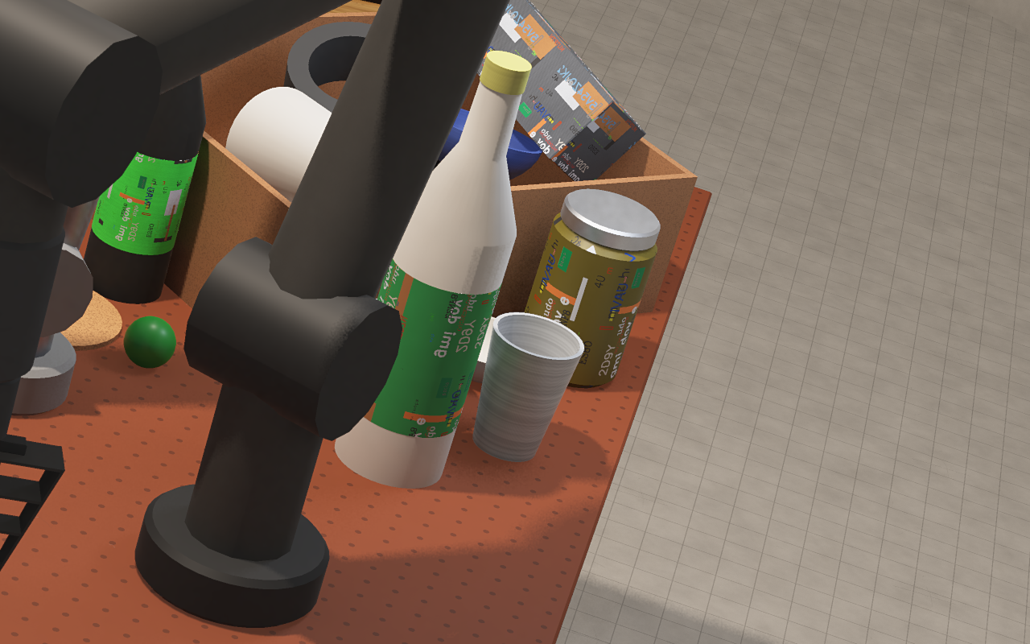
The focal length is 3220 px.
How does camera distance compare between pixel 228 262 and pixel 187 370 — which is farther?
pixel 187 370

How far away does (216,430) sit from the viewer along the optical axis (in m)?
1.935

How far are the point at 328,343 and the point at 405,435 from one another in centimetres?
28.3

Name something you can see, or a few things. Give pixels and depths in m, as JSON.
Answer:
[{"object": "bottle", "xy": [444, 291], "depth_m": 2.098}]

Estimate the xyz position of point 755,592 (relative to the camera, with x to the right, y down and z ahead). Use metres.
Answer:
(0.263, 0.296, 3.518)

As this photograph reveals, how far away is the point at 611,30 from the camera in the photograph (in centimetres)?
501.5

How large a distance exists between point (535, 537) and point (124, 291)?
0.360 meters

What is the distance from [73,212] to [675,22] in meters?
3.145

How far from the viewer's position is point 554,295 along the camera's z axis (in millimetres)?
2346

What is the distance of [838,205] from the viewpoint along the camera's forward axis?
462.0 cm

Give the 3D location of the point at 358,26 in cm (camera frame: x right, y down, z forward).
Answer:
(-12.1, -22.9, 249.3)

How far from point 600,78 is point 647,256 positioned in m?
2.490

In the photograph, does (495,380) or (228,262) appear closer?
(228,262)

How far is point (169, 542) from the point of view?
194.5 cm

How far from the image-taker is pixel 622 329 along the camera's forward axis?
2361mm

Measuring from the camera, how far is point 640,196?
2453mm

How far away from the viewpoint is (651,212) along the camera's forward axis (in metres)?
2.368

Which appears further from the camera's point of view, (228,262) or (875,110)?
(875,110)
